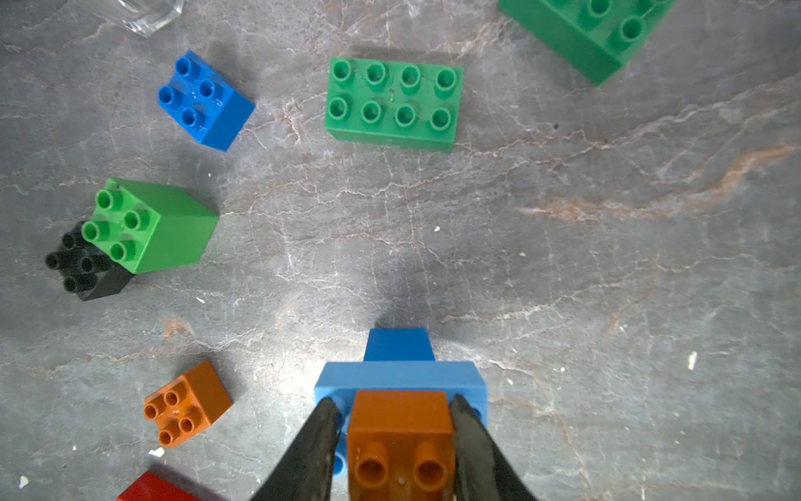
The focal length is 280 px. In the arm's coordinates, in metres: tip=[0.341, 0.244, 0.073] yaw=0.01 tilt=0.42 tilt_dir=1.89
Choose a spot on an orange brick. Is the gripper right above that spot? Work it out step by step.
Orange brick: at (400, 428)
Spot straight below the gripper: (394, 409)
Error right in the image ≈ 0.003 m
Error up in the image ≈ 0.003 m
Image right, in the arm's axes = (cos(yaw), sin(yaw)) = (cos(0.01), sin(0.01)) = (1.000, 0.010)
Image up, in the arm's axes = (-sin(yaw), cos(yaw)) = (-0.010, 1.000)
Move = error right × image right + error up × image up = 0.003 × (1.000, 0.010) + 0.003 × (-0.010, 1.000) = (0.003, 0.003) m
New position = tip + move = (0.341, 0.244) + (0.003, 0.003) = (0.344, 0.247) m
Length of the move = √(0.003² + 0.003²) = 0.004 m
Lined up (within 0.02 m)? 0.004 < 0.02, so yes
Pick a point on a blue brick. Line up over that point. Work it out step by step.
Blue brick: at (398, 345)
Spot straight below the gripper: (394, 409)
Error right in the image ≈ -0.005 m
Error up in the image ≈ 0.002 m
Image right, in the arm's axes = (cos(yaw), sin(yaw)) = (cos(0.01), sin(0.01)) = (1.000, 0.010)
Image up, in the arm's axes = (-sin(yaw), cos(yaw)) = (-0.010, 1.000)
Move = error right × image right + error up × image up = -0.005 × (1.000, 0.010) + 0.002 × (-0.010, 1.000) = (-0.005, 0.002) m
New position = tip + move = (0.341, 0.244) + (-0.005, 0.002) = (0.336, 0.246) m
Length of the move = √((-0.005)² + 0.002²) = 0.005 m
Lined up before moving (within 0.02 m)? 0.005 < 0.02, so yes
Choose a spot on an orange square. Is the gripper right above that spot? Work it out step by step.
Orange square: at (188, 404)
Spot straight below the gripper: (394, 409)
Error right in the image ≈ -0.124 m
Error up in the image ≈ -0.036 m
Image right, in the arm's axes = (cos(yaw), sin(yaw)) = (cos(0.01), sin(0.01)) = (1.000, 0.010)
Image up, in the arm's axes = (-sin(yaw), cos(yaw)) = (-0.010, 1.000)
Move = error right × image right + error up × image up = -0.124 × (1.000, 0.010) + (-0.036) × (-0.010, 1.000) = (-0.124, -0.037) m
New position = tip + move = (0.341, 0.244) + (-0.124, -0.037) = (0.217, 0.207) m
Length of the move = √((-0.124)² + (-0.037)²) = 0.129 m
Lined up (within 0.02 m)? 0.129 ≥ 0.02, so no
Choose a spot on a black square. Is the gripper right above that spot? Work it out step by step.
Black square: at (82, 268)
Spot straight below the gripper: (394, 409)
Error right in the image ≈ -0.181 m
Error up in the image ≈ 0.037 m
Image right, in the arm's axes = (cos(yaw), sin(yaw)) = (cos(0.01), sin(0.01)) = (1.000, 0.010)
Image up, in the arm's axes = (-sin(yaw), cos(yaw)) = (-0.010, 1.000)
Move = error right × image right + error up × image up = -0.181 × (1.000, 0.010) + 0.037 × (-0.010, 1.000) = (-0.181, 0.035) m
New position = tip + move = (0.341, 0.244) + (-0.181, 0.035) = (0.160, 0.279) m
Length of the move = √((-0.181)² + 0.035²) = 0.184 m
Lined up (within 0.02 m)? 0.184 ≥ 0.02, so no
